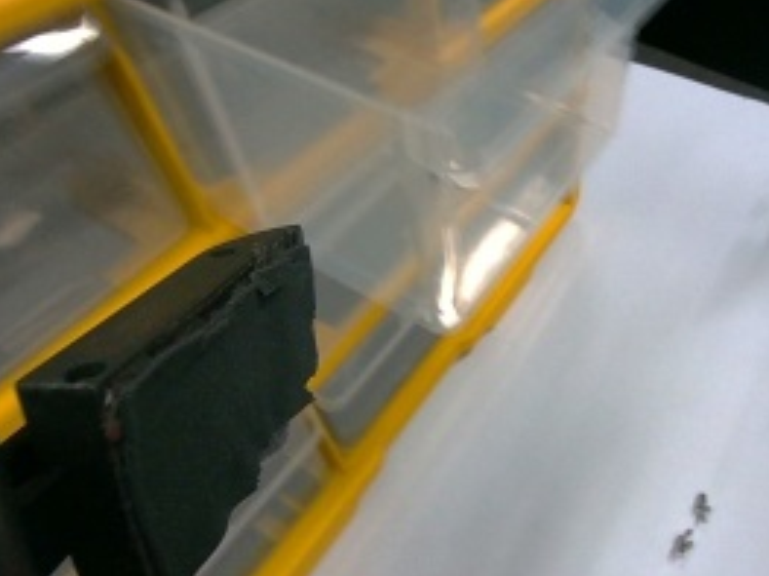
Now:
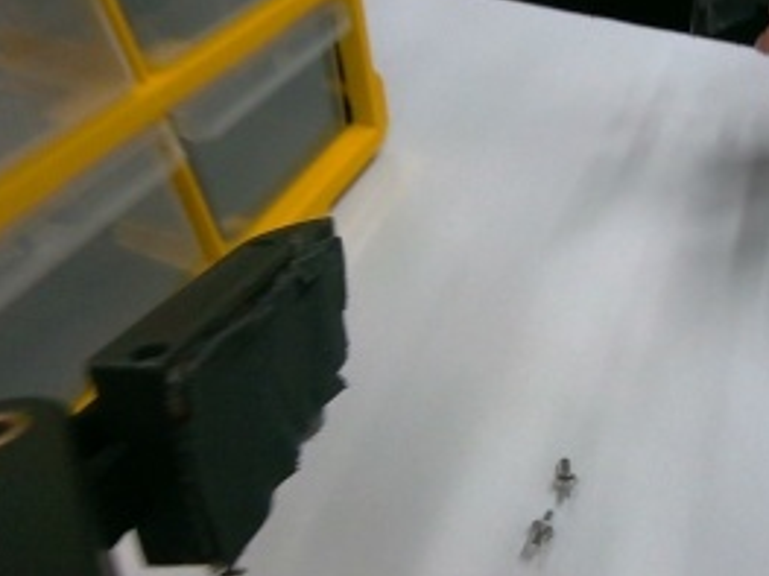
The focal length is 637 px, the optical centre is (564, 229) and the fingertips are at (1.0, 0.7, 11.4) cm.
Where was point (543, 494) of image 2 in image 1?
[686, 516]
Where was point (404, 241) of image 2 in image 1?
[587, 301]
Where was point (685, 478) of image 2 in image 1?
out of view
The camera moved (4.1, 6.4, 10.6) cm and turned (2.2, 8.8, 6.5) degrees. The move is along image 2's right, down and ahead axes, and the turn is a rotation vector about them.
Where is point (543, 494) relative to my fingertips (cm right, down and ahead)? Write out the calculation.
In image 1: (686, 516)
Lens distortion: small
With the camera's turn undone = (686, 516) rotated by (-2.2, -8.8, -6.5) degrees = (621, 529)
Shift in x = 621 - 543 = 78 px
Pixels from centre = 621 - 564 = 57 px
Depth = (focal length * move right - pixels from centre * move ahead) / shift = (637 * 4.1 - 57 * 10.6) / 78 = (2611.7 - 604.2) / 78 = 2007.5 / 78 = 25.7 cm
Right of the camera = (x - centre x) * depth / focal length = (543 - 564) * 25.7 / 637 = -0.8 cm
Down from the camera = (y - centre y) * depth / focal length = (494 - 229) * 25.7 / 637 = 10.7 cm
Offset = (right, down, depth) - fingertips = (-0.8, 10.7, 25.7) - (1.0, 0.7, 11.4) = (-1.8, 10.0, 14.3) cm
If I closed now, would that point be between the fingertips? no
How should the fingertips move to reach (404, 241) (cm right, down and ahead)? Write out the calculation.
In image 1: (587, 301)
Lens distortion: small
With the camera's turn undone = (587, 301) rotated by (-2.2, -8.8, -6.5) degrees = (498, 329)
Shift in x = 498 - 404 = 94 px
Pixels from centre = 498 - 564 = -66 px
Depth = (focal length * move right - pixels from centre * move ahead) / shift = (637 * 4.1 - (-66) * 10.6) / 94 = (2611.7 - (-699.6)) / 94 = 3311.3 / 94 = 35.2 cm
Right of the camera = (x - centre x) * depth / focal length = (404 - 564) * 35.2 / 637 = -8.8 cm
Down from the camera = (y - centre y) * depth / focal length = (241 - 229) * 35.2 / 637 = 0.7 cm
Offset = (right, down, depth) - fingertips = (-8.8, 0.7, 35.2) - (1.0, 0.7, 11.4) = (-9.8, 0.0, 23.8) cm
If I closed now, would that point be between the fingertips? no
